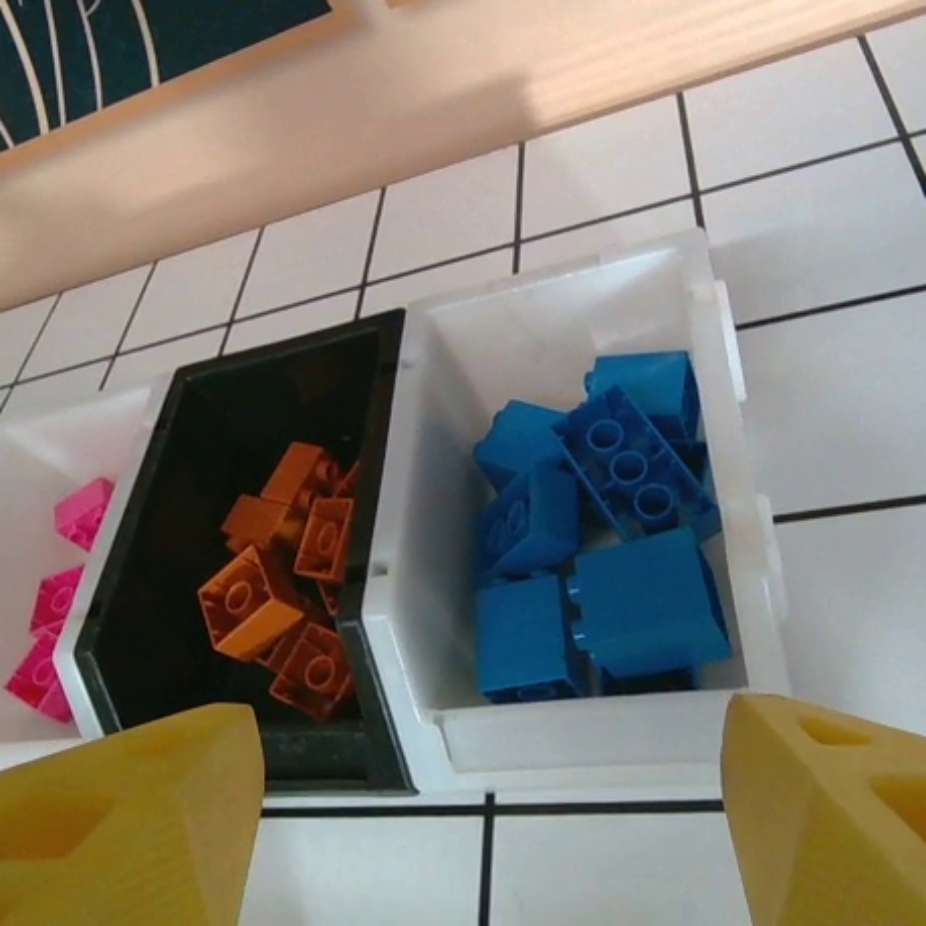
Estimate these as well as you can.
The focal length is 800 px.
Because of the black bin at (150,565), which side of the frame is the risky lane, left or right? left
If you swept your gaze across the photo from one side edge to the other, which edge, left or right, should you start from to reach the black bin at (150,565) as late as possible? right
